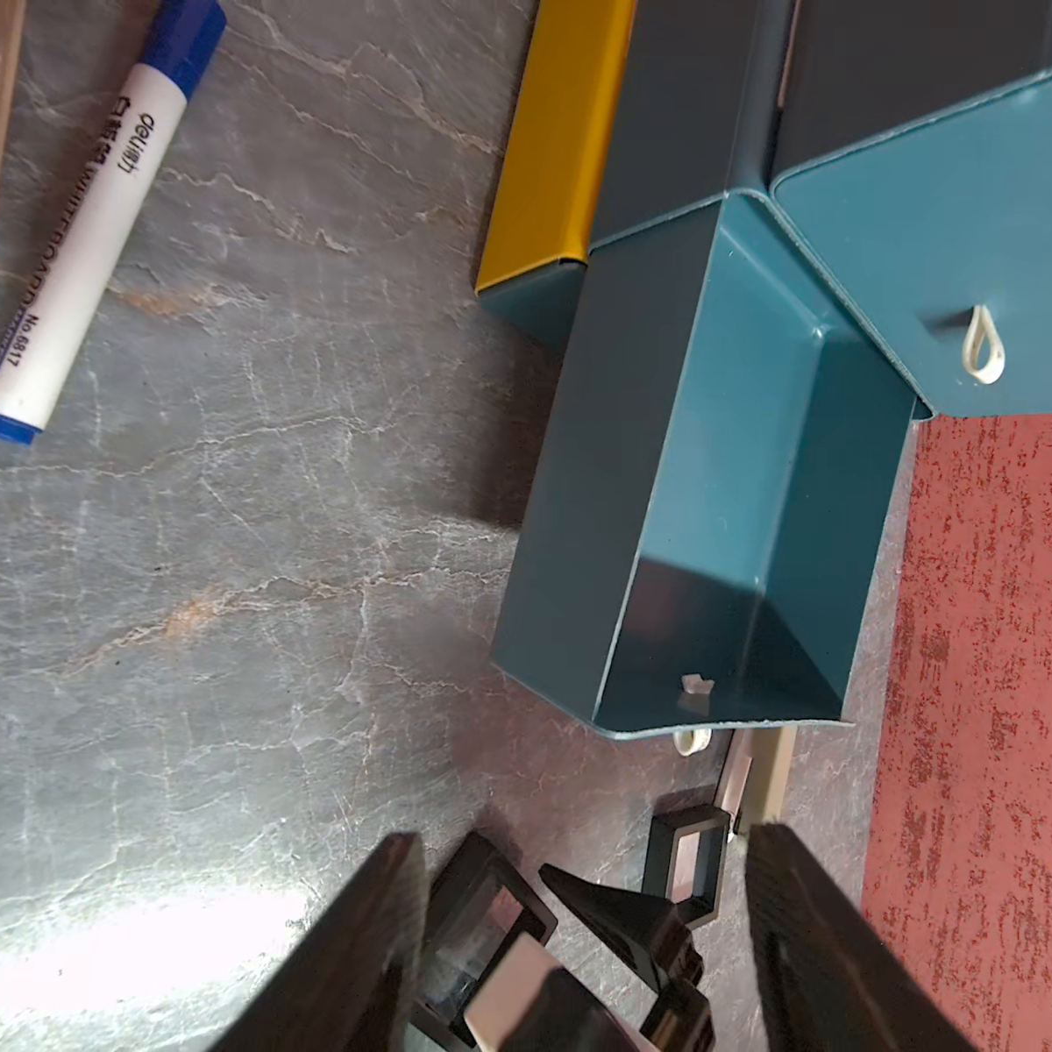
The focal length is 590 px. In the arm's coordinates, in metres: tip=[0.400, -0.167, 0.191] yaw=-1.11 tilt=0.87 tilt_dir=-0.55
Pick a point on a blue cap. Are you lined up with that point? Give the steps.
Blue cap: at (0, 425)
Spot straight below the gripper: (248, 648)
Error right in the picture ≈ -0.065 m
Error up in the picture ≈ 0.072 m
Picture right, in the arm's axes = (cos(yaw), sin(yaw)) = (cos(-1.11), sin(-1.11)) = (0.445, -0.896)
Picture up, in the arm's axes = (-sin(yaw), cos(yaw)) = (0.896, 0.445)
Move = error right × picture right + error up × picture up = -0.065 × (0.445, -0.896) + 0.072 × (0.896, 0.445) = (0.036, 0.090) m
Target = tip + move = (0.400, -0.167) + (0.036, 0.090) = (0.436, -0.077) m
Length of the move = √(0.036² + 0.090²) = 0.097 m
Lined up (within 0.02 m)? 0.097 ≥ 0.02, so no
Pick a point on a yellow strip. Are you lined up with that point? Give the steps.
Yellow strip: at (579, 46)
Spot straight below the gripper: (248, 648)
Error right in the picture ≈ 0.116 m
Error up in the picture ≈ 0.232 m
Picture right, in the arm's axes = (cos(yaw), sin(yaw)) = (cos(-1.11), sin(-1.11)) = (0.445, -0.896)
Picture up, in the arm's axes = (-sin(yaw), cos(yaw)) = (0.896, 0.445)
Move = error right × picture right + error up × picture up = 0.116 × (0.445, -0.896) + 0.232 × (0.896, 0.445) = (0.259, -0.001) m
Target = tip + move = (0.400, -0.167) + (0.259, -0.001) = (0.659, -0.168) m
Length of the move = √(0.259² + (-0.001)²) = 0.259 m
Lined up (within 0.02 m)? 0.259 ≥ 0.02, so no
